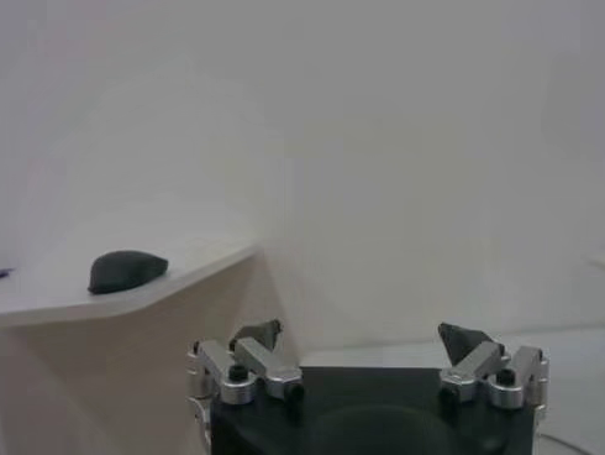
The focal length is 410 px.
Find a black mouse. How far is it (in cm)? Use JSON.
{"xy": [122, 268], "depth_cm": 46.9}
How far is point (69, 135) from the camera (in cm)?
76.1
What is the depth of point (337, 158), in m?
0.686
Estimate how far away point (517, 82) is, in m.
0.621
